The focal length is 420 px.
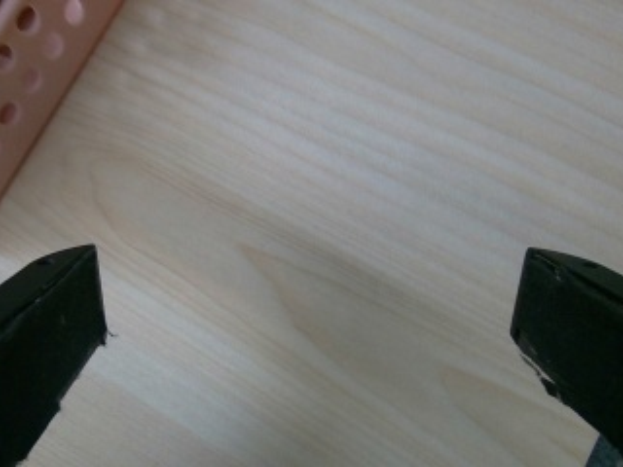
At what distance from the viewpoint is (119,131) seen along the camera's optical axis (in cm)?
16.5

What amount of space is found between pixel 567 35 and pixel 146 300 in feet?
0.643

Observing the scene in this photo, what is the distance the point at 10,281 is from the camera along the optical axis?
0.069m

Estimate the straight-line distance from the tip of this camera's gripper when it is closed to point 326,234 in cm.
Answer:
5.3

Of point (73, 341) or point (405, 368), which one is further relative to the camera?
point (405, 368)

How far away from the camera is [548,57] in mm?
176

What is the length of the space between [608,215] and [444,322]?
74mm

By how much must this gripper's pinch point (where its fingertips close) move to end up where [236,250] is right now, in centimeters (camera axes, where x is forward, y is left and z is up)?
(5.0, 2.7, 0.2)

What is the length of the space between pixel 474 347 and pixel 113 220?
146mm

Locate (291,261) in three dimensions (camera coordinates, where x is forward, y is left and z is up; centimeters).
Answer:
(16.3, 0.8, -1.1)

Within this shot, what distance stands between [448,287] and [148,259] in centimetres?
11.6

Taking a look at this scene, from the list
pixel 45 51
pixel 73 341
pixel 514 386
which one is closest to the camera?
pixel 73 341

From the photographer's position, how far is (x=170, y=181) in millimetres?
164

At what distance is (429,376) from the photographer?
16.1cm

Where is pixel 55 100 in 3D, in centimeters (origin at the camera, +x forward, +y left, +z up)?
(15.9, 10.2, 5.3)

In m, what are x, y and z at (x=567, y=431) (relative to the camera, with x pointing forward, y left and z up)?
(0.161, -0.092, -0.071)

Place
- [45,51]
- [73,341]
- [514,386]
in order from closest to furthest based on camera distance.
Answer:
1. [73,341]
2. [45,51]
3. [514,386]

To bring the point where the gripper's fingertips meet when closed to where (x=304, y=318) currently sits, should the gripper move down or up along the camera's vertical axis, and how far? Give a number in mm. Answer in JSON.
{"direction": "down", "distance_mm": 24}

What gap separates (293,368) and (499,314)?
80 millimetres

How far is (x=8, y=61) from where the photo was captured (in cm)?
12.9

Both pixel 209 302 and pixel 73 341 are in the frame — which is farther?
pixel 209 302

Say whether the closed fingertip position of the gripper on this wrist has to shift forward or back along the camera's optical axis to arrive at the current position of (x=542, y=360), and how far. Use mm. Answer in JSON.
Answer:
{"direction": "back", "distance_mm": 27}

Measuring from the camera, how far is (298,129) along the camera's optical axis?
0.553ft

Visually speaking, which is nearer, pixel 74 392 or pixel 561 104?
pixel 74 392

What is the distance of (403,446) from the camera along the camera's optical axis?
6.22 inches

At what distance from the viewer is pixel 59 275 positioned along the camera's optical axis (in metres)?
0.072

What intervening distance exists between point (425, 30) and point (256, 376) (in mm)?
153
